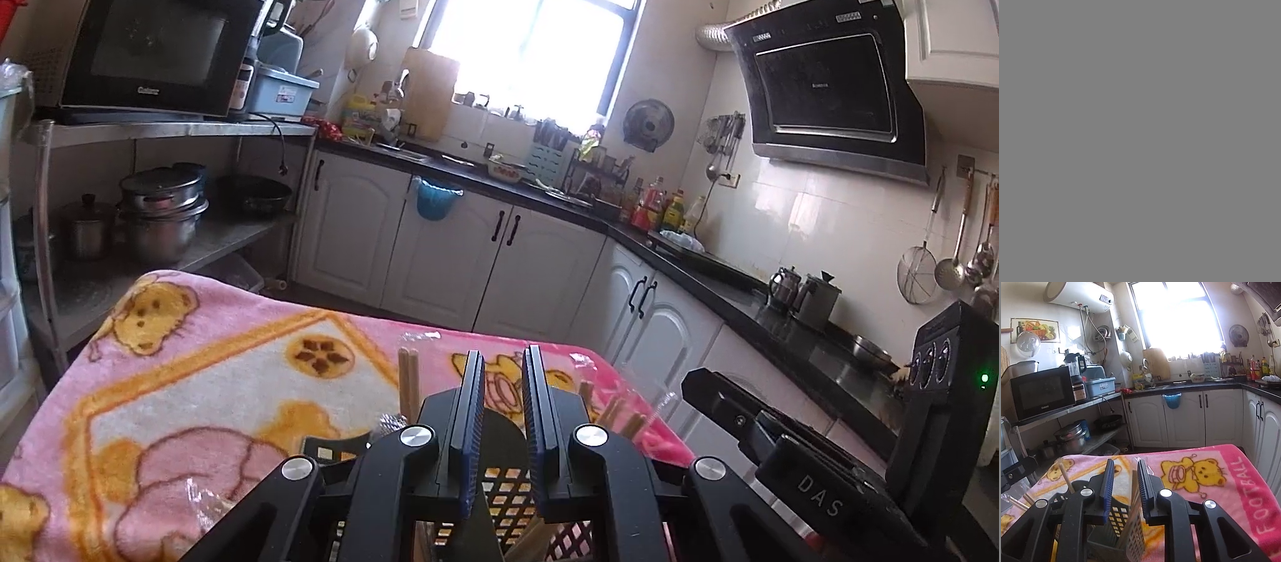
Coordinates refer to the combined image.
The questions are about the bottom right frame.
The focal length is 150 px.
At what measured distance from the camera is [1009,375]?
579 millimetres

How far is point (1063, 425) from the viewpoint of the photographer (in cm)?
127.6

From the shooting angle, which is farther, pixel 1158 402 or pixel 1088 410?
pixel 1088 410

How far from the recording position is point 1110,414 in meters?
1.75

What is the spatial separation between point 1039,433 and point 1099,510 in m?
1.27

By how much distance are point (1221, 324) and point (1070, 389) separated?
1.91 meters

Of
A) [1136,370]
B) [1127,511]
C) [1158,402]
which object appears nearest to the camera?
[1127,511]

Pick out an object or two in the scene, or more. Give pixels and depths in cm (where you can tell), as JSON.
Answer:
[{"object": "dark grey perforated utensil basket", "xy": [1124, 530]}, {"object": "microwave", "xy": [1042, 392], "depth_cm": 71.1}]

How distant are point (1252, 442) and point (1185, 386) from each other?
799 mm

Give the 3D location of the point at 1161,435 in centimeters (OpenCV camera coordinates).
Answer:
(22.4, 14.8, 159.2)

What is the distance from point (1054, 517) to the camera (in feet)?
0.19

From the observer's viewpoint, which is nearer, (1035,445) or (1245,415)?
(1035,445)

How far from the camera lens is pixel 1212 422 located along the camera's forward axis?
1330 millimetres

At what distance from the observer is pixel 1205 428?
1.38 m

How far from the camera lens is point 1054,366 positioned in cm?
119.1

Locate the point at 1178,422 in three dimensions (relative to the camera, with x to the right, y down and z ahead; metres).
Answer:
(0.381, 0.004, 1.464)

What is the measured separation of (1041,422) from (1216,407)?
4.620 ft

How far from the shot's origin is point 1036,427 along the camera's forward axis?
101.4 cm
